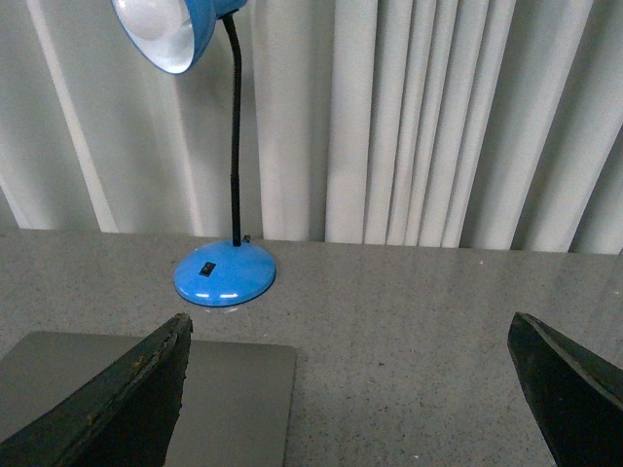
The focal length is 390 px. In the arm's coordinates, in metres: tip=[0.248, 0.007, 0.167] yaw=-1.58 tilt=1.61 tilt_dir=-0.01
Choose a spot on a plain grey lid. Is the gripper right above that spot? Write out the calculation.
Plain grey lid: pixel (232, 423)
Spot straight below the gripper: below the picture
Gap right in the picture ≈ -0.083 m
Gap up in the picture ≈ 0.152 m
Picture right, in the arm's axes = (cos(yaw), sin(yaw)) = (cos(-1.58), sin(-1.58)) = (-0.009, -1.000)
Picture up, in the arm's axes = (-sin(yaw), cos(yaw)) = (1.000, -0.009)
Move = gap right · picture right + gap up · picture up = -0.083 · (-0.009, -1.000) + 0.152 · (1.000, -0.009) = (0.153, 0.082) m
Goal = tip + move = (0.248, 0.007) + (0.153, 0.082) = (0.401, 0.089) m
Distance to move = √(0.153² + 0.082²) = 0.174 m
Lined up (within 0.02 m)? 0.174 ≥ 0.02, so no
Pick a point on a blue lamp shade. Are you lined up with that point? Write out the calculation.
Blue lamp shade: pixel (171, 31)
Spot straight below the gripper: below the picture
Gap right in the picture ≈ -0.139 m
Gap up in the picture ≈ 0.336 m
Picture right, in the arm's axes = (cos(yaw), sin(yaw)) = (cos(-1.58), sin(-1.58)) = (-0.009, -1.000)
Picture up, in the arm's axes = (-sin(yaw), cos(yaw)) = (1.000, -0.009)
Move = gap right · picture right + gap up · picture up = -0.139 · (-0.009, -1.000) + 0.336 · (1.000, -0.009) = (0.337, 0.136) m
Goal = tip + move = (0.248, 0.007) + (0.337, 0.136) = (0.585, 0.143) m
Distance to move = √(0.337² + 0.136²) = 0.363 m
Lined up (within 0.02 m)? 0.363 ≥ 0.02, so no
